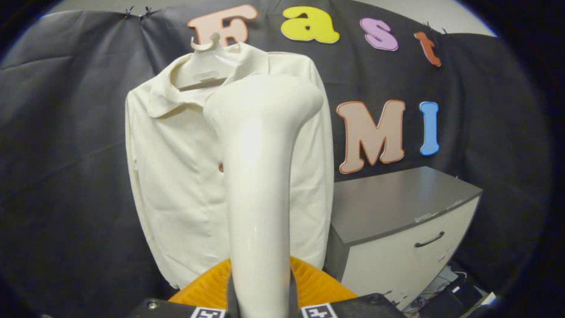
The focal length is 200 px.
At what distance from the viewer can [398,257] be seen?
35.0cm

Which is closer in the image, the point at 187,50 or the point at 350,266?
the point at 350,266

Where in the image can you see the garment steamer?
(259,205)

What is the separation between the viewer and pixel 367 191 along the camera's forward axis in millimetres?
515

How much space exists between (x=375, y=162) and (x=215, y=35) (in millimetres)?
688

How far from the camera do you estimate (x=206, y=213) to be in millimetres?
320

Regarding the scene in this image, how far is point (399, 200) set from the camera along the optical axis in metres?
0.43

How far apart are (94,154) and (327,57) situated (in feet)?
2.46

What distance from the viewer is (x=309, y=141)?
269mm

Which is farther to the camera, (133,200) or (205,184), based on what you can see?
(133,200)

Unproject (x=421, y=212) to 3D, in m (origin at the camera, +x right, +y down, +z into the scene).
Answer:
(0.319, 0.126, 0.353)

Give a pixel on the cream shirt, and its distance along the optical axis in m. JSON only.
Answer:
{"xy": [174, 180], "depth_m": 0.310}

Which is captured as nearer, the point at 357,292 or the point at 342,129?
the point at 357,292

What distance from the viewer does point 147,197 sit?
0.31 m

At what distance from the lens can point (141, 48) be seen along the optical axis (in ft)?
1.46

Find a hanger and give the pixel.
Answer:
(208, 65)

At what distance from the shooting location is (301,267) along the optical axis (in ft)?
0.35

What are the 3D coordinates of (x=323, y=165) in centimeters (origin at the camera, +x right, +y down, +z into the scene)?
(5.8, 1.0, 27.5)

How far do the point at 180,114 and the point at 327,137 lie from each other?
9.50 inches

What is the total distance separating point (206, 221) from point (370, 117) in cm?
62.2
